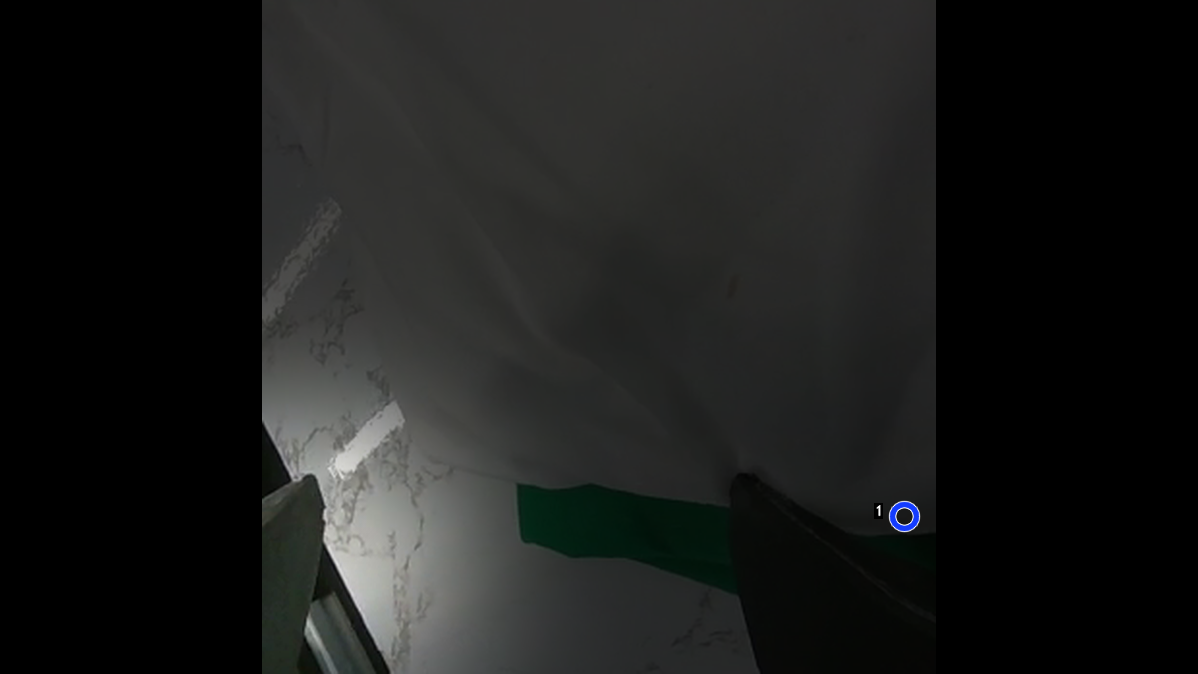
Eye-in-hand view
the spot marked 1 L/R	Right
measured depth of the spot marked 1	13.9cm
